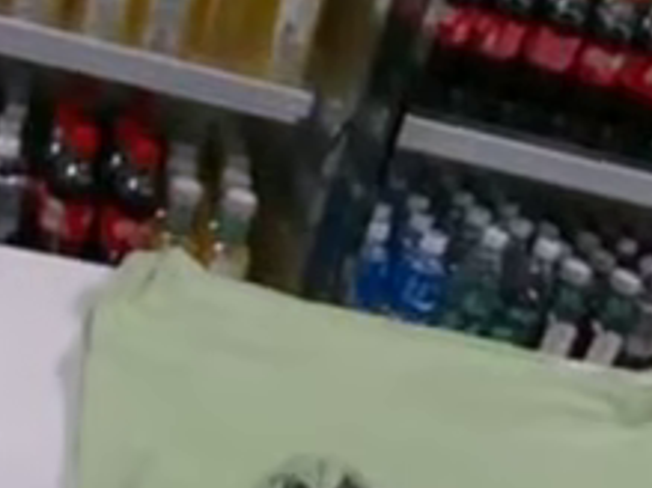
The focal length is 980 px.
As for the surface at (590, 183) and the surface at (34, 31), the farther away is the surface at (590, 183).
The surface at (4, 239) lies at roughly 116 cm from the camera.
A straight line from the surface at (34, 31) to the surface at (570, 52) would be 64 cm long.
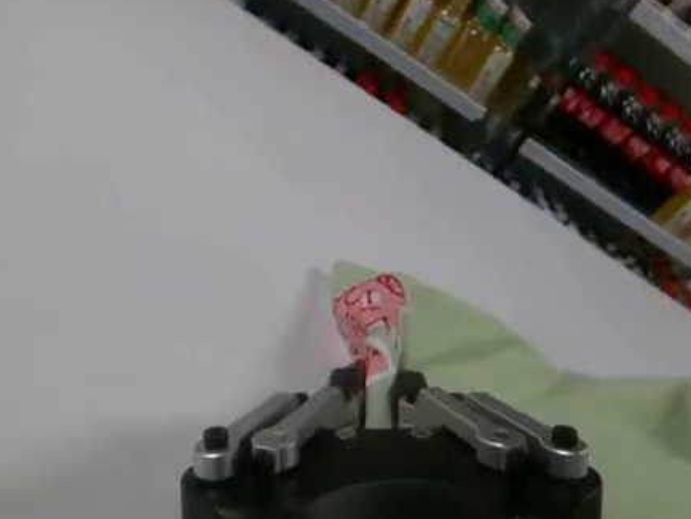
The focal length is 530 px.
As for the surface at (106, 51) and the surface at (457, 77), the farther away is the surface at (457, 77).
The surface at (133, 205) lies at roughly 27 cm from the camera.
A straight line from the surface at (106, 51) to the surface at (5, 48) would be 6 cm long.
